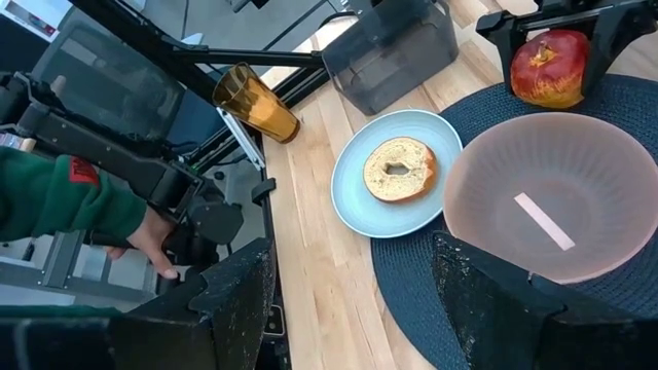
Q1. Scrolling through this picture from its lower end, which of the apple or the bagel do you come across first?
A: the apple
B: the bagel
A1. B

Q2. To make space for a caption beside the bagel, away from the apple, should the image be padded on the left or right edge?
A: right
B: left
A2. B

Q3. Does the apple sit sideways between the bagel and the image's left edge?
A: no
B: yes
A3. A

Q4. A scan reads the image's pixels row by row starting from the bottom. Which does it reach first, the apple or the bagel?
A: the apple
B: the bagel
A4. B

